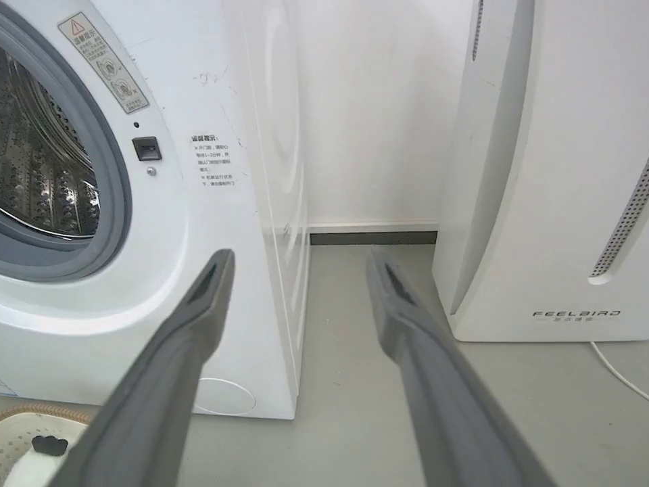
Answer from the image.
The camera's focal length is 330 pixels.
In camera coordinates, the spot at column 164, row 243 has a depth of 35.6cm.
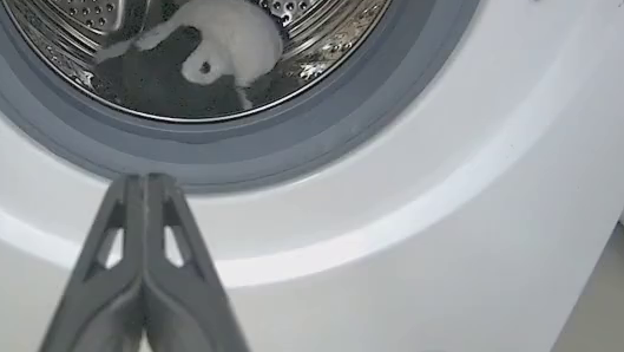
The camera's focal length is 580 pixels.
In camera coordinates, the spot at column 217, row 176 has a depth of 42.9cm.
